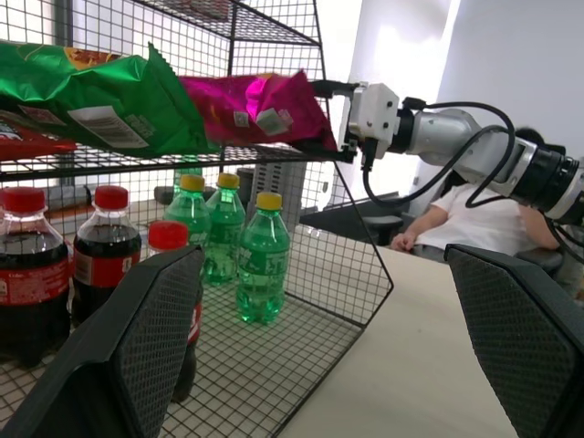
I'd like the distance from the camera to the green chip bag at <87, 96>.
It's about 17cm away.
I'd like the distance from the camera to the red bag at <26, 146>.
It's about 16cm away.
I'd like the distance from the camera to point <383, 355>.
It's about 40cm away.
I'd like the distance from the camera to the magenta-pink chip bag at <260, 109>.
It's about 26cm away.
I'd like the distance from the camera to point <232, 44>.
It's about 51cm away.
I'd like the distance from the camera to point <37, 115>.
It's about 17cm away.
